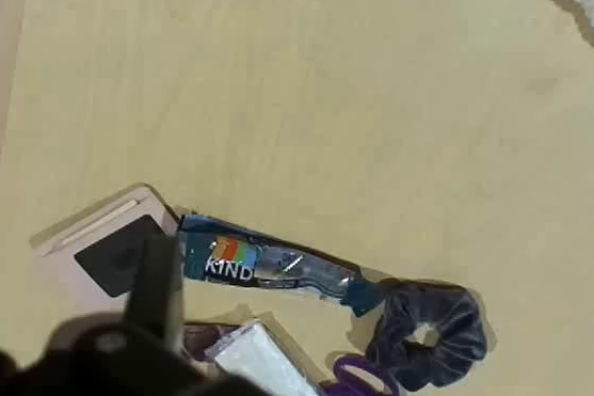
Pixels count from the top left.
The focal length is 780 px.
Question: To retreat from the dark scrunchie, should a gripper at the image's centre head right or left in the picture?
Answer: left

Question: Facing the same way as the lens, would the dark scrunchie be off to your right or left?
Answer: right

